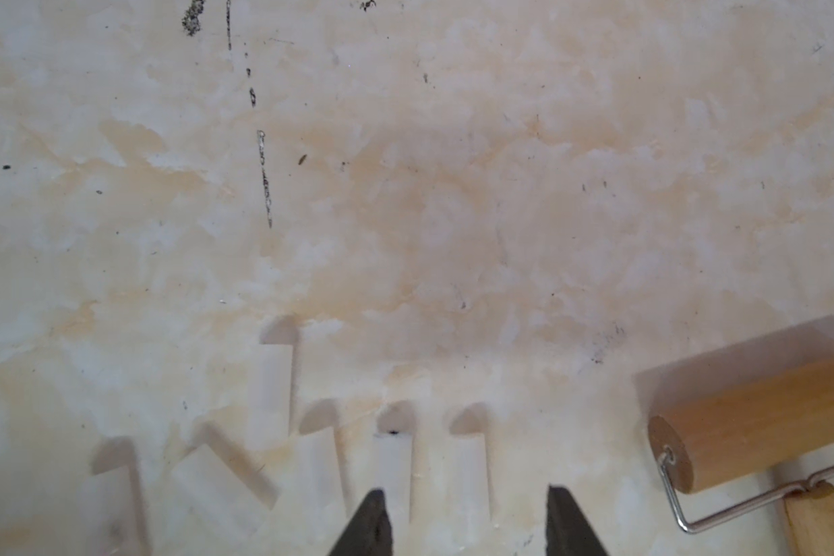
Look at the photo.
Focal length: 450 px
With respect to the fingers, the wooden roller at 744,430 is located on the right.
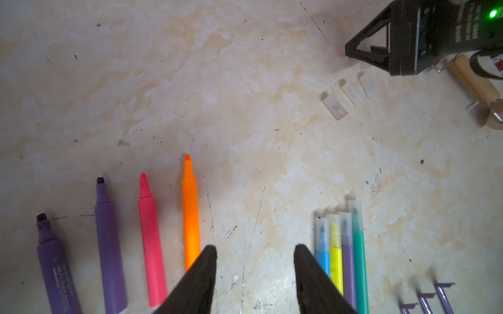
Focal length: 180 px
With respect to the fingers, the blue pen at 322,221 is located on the right.
